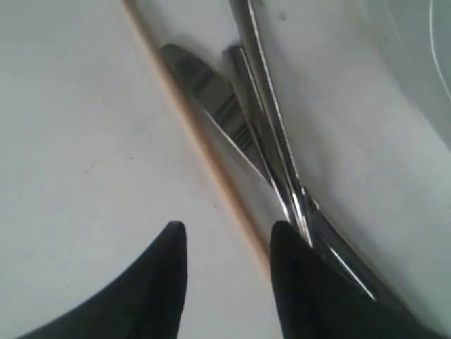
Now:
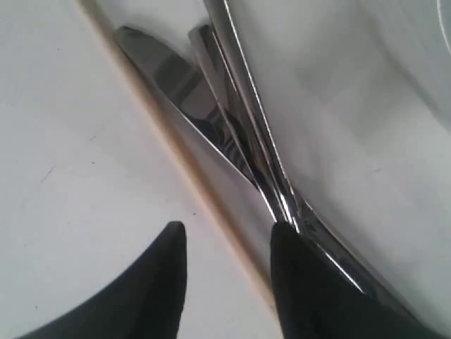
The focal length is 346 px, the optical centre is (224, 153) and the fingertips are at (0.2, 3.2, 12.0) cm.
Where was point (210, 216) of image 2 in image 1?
[229, 208]
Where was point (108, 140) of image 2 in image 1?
[146, 138]
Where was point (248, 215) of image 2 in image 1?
[263, 209]
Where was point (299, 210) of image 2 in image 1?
[308, 207]
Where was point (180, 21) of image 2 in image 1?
[215, 42]
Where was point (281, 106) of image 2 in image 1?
[296, 112]
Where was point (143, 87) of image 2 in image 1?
[180, 95]
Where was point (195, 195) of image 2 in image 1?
[217, 190]
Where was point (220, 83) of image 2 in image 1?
[246, 94]
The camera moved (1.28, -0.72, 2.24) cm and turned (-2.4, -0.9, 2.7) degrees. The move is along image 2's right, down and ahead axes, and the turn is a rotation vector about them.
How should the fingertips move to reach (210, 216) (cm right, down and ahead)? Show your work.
Match in image 1: (229, 208)
Lens distortion: small
With the camera's turn undone = (229, 208) rotated by (2.4, 0.9, -2.7) degrees = (237, 193)
Shift in x = 237 − 210 = 27 px
Pixels from centre = 237 − 224 = 13 px
Depth = (focal length × move right − pixels from centre × move ahead) / shift = (346 × 1.28 − 13 × 2.24) / 27 = (442.88 − 29.12) / 27 = 413.76 / 27 = 15.3 cm
Right of the camera = (x − centre x) × depth / focal length = (210 − 224) × 15.3 / 346 = -0.6 cm
Down from the camera = (y − centre y) × depth / focal length = (216 − 153) × 15.3 / 346 = 2.8 cm
Offset = (right, down, depth) − fingertips = (-0.6, 2.8, 15.3) − (0.2, 3.2, 12.0) = (-0.8, -0.4, 3.3) cm
Between the fingers? no
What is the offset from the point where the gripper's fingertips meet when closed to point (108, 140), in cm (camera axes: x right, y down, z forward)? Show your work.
Match in image 1: (146, 138)
Lens distortion: small
With the camera's turn undone = (146, 138) rotated by (2.4, 0.9, -2.7) degrees = (151, 127)
Shift in x = 151 − 108 = 43 px
Pixels from centre = 151 − 224 = -73 px
Depth = (focal length × move right − pixels from centre × move ahead) / shift = (346 × 1.28 − (-73) × 2.24) / 43 = (442.88 − (-163.52)) / 43 = 606.4 / 43 = 14.1 cm
Right of the camera = (x − centre x) × depth / focal length = (108 − 224) × 14.1 / 346 = -4.7 cm
Down from the camera = (y − centre y) × depth / focal length = (140 − 153) × 14.1 / 346 = -0.5 cm
Offset = (right, down, depth) − fingertips = (-4.7, -0.5, 14.1) − (0.2, 3.2, 12.0) = (-4.9, -3.7, 2.1) cm
Between the fingers? no
